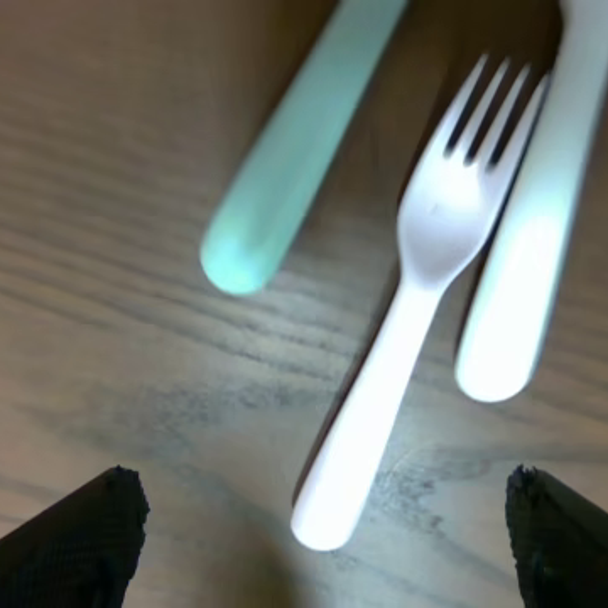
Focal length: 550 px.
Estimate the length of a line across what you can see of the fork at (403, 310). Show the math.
Physical size ~ 16.4 cm
Edges: (302, 543), (509, 69)
Size in pixels = sqrt((509 - 302)**2 + (543 - 69)**2) = 517 px
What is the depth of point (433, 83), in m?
0.142
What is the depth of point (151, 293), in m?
0.169
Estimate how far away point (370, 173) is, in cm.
15.1
